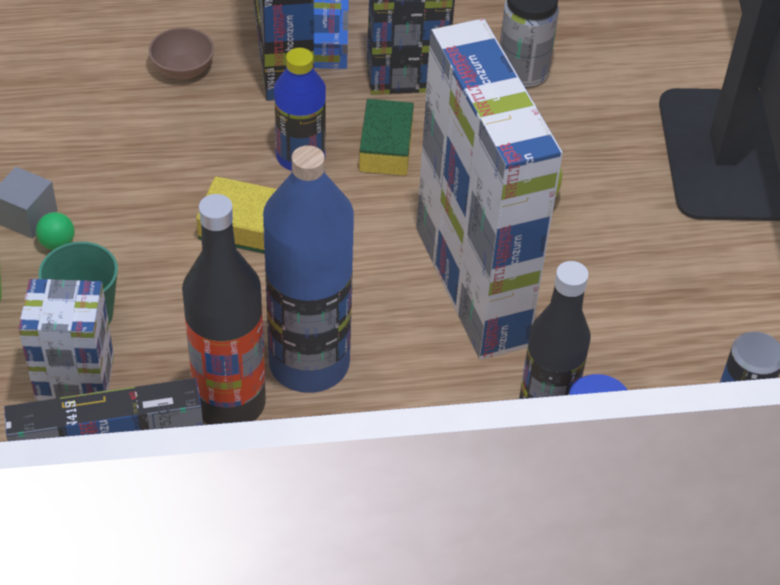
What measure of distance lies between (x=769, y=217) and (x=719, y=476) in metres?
0.844

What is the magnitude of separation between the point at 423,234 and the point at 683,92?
0.420 meters

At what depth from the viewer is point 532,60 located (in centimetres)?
192.8

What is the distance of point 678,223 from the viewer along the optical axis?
71.95 inches

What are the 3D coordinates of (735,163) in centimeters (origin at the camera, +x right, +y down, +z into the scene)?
(41.8, -15.6, 187.6)

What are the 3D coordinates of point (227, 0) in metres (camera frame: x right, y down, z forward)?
(-0.214, -0.387, 2.055)

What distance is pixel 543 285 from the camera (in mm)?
1759

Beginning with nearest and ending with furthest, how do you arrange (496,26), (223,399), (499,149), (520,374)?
(499,149) → (223,399) → (520,374) → (496,26)

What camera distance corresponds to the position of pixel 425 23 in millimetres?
1866

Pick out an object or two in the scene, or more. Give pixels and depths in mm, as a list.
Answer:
- sponge [386,136]: 1848 mm
- box [66,338]: 1545 mm

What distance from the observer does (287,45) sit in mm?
1870

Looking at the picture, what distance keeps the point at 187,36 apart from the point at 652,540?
1101mm

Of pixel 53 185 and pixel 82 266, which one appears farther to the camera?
pixel 53 185

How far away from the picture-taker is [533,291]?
1.624 meters

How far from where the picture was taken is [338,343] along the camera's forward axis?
1607 mm

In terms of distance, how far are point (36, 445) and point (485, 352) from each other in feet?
2.631

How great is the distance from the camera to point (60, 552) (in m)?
1.013

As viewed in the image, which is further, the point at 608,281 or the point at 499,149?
the point at 608,281
